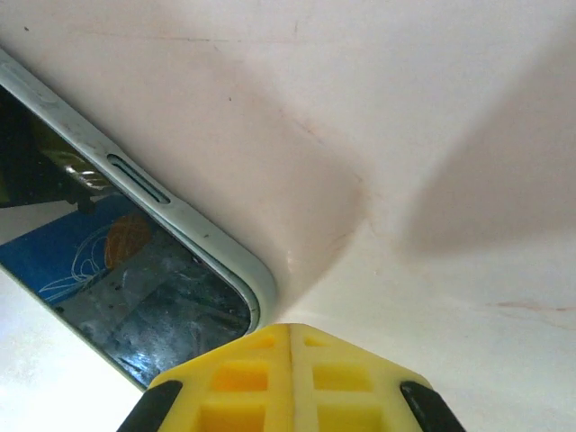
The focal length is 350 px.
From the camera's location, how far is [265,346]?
0.262 ft

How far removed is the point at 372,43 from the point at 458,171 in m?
0.03

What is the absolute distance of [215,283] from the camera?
4.06 inches

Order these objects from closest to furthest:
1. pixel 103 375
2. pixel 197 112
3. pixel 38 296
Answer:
pixel 197 112 → pixel 38 296 → pixel 103 375

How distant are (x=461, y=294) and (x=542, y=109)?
1.79 inches

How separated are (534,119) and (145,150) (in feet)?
0.32

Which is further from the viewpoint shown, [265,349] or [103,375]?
[103,375]

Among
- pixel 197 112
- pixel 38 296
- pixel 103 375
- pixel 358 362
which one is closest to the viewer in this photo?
pixel 358 362

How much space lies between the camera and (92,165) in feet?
0.33

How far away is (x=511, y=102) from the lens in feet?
0.23

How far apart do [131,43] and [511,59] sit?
0.296ft

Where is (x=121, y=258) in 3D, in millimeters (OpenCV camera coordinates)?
(-52, 14, 112)

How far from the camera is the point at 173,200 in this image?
10.3 centimetres

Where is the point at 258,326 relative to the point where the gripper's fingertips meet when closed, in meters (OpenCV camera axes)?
(-0.010, -0.001, 0.012)

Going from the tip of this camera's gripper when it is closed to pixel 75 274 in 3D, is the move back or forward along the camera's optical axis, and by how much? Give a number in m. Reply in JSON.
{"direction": "forward", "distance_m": 0.025}

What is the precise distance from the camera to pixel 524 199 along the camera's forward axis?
2.99 inches

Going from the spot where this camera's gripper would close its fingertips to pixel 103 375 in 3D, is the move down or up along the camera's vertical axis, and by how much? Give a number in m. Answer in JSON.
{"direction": "down", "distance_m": 0.035}

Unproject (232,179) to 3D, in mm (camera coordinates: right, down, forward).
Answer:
(-15, -10, 98)

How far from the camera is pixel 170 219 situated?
99mm

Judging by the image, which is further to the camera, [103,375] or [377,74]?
[103,375]

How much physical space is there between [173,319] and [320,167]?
6.8cm

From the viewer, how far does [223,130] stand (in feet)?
0.31

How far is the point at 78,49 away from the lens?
0.327ft

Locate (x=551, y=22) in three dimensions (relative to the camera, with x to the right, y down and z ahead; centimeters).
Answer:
(4.9, -3.6, 6.5)

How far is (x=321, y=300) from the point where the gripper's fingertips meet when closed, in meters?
0.01

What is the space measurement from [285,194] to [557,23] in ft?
0.21

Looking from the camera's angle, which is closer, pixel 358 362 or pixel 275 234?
pixel 358 362
